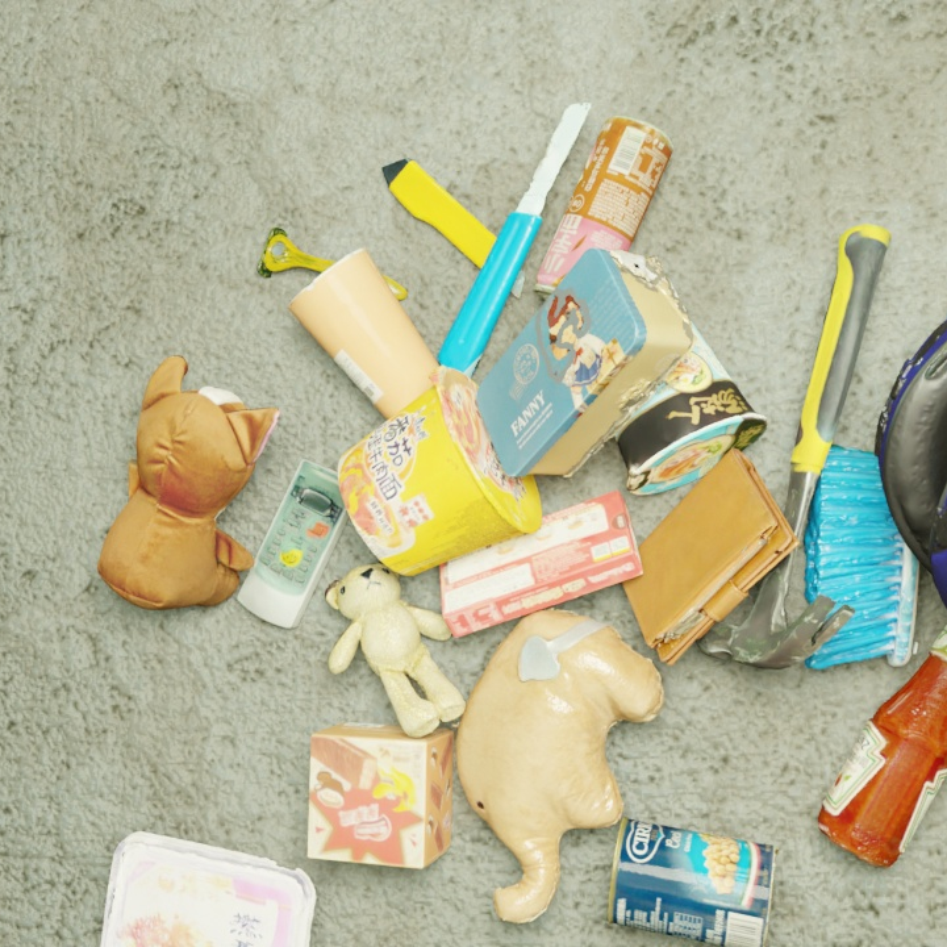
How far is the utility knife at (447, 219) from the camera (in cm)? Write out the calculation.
Edge pixels: (386, 164), (487, 257)
Physical span across the line of sight: about 11.2 cm
Span in pixels = sqrt((487 - 386)^2 + (257 - 164)^2) = 137 px
Focal length: about 1210 px
Distance from the camera = focal length * physical span / span in pixels = 1210 * 11.2 / 137 = 98.9 cm
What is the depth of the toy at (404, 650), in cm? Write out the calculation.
Edge pixels: (326, 590), (463, 713)
Physical span across the line of sight: about 14.1 cm
Span in pixels = sqrt((463 - 326)^2 + (713 - 590)^2) = 184 px
Distance from the camera = focal length * physical span / span in pixels = 1210 * 14.1 / 184 = 92.7 cm
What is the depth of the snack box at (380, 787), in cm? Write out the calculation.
Edge pixels: (309, 796), (452, 796)
Physical span across the line of sight: about 11.1 cm
Span in pixels = 452 - 309 = 143 px
Distance from the camera = focal length * physical span / span in pixels = 1210 * 11.1 / 143 = 93.9 cm
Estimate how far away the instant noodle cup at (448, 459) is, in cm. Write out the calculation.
Edge pixels: (437, 368), (537, 529)
Physical span across the line of sight: about 14.4 cm
Span in pixels = sqrt((537 - 437)^2 + (529 - 368)^2) = 190 px
Distance from the camera = focal length * physical span / span in pixels = 1210 * 14.4 / 190 = 91.7 cm
